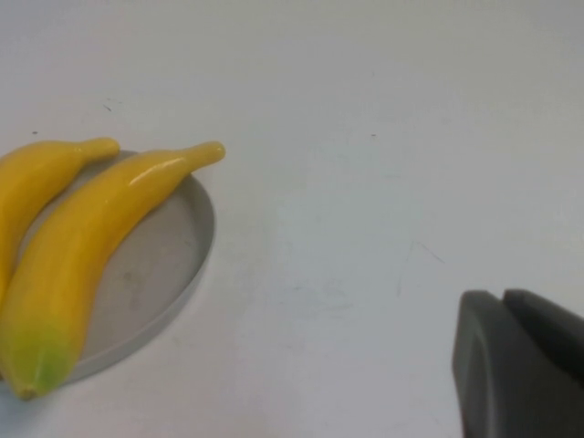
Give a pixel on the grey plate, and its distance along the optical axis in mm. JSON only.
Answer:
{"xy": [173, 264], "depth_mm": 329}

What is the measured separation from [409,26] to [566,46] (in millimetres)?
156

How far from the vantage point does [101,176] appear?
341 millimetres

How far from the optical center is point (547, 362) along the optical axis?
86mm

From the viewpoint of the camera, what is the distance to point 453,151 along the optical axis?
41.5 cm

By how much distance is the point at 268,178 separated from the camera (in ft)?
1.30

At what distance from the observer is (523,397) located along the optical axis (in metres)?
0.07

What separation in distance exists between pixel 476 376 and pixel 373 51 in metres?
0.50

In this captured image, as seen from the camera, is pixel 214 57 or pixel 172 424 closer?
pixel 172 424

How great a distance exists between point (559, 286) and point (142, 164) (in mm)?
257

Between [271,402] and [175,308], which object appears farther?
[175,308]

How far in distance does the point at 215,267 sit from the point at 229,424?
10.3 centimetres

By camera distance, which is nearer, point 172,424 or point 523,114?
point 172,424

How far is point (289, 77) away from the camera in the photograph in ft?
1.70

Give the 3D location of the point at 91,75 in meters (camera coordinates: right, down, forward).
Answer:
(-0.189, -0.148, 0.530)

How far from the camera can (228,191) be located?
387mm

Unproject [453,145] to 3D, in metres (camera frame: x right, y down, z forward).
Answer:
(0.124, -0.065, 0.420)

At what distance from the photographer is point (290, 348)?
0.28 m
